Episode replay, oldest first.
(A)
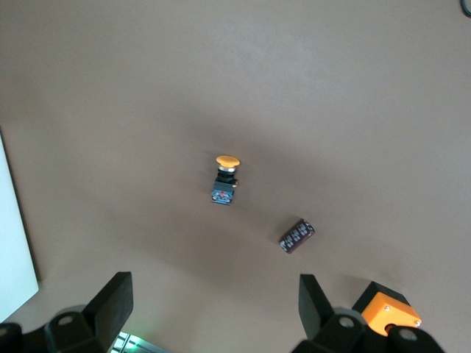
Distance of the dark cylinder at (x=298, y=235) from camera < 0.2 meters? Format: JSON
{"answer": false}

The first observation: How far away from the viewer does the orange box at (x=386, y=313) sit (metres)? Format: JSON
{"answer_m": 0.477}

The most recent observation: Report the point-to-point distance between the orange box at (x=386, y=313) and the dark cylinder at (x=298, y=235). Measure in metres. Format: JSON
{"answer_m": 0.195}

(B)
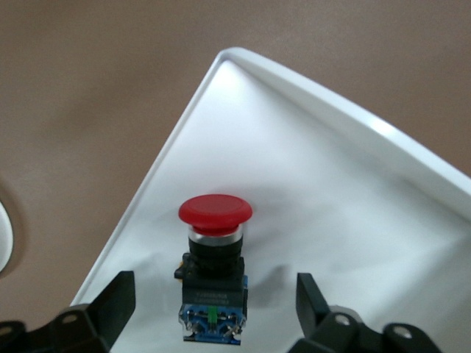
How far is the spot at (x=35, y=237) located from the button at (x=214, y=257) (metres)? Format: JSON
{"answer_m": 0.310}

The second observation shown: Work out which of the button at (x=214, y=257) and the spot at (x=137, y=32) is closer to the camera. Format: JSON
{"answer": "button at (x=214, y=257)"}

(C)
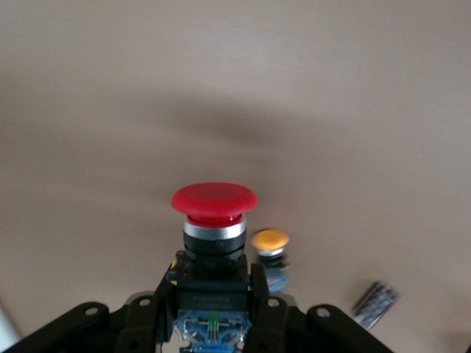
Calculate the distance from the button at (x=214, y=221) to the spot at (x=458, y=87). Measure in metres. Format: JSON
{"answer_m": 0.341}

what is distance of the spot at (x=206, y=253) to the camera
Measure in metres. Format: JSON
{"answer_m": 0.134}

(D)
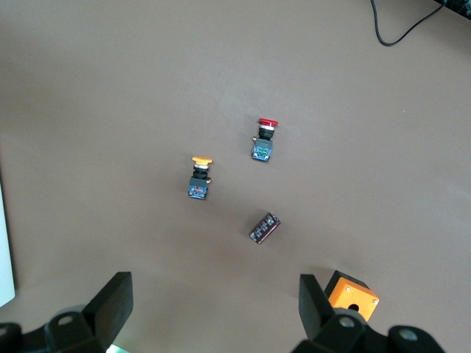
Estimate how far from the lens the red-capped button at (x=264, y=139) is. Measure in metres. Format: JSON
{"answer_m": 0.534}

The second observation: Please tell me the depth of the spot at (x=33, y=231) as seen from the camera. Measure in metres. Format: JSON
{"answer_m": 0.345}

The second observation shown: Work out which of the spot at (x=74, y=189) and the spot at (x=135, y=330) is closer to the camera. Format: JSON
{"answer": "spot at (x=135, y=330)"}

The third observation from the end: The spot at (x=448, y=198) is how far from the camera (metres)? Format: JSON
{"answer_m": 0.146}

